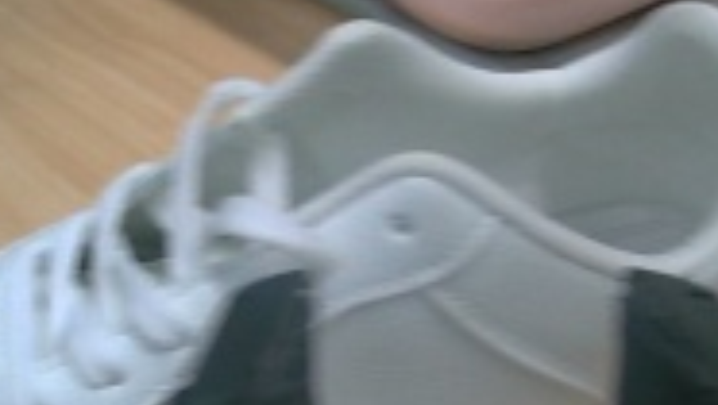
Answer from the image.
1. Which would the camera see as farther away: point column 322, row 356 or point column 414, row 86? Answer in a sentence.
That's point column 414, row 86.
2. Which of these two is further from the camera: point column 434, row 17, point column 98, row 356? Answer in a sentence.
I'd go with point column 434, row 17.
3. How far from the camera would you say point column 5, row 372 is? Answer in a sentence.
It's about 172 millimetres away.
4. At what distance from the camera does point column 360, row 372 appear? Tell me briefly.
Maybe 164 millimetres.
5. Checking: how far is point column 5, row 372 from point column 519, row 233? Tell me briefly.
Roughly 108 millimetres.
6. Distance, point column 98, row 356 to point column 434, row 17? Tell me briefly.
Straight line: 229 millimetres.
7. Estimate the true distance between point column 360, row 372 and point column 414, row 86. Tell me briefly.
Just about 74 millimetres.
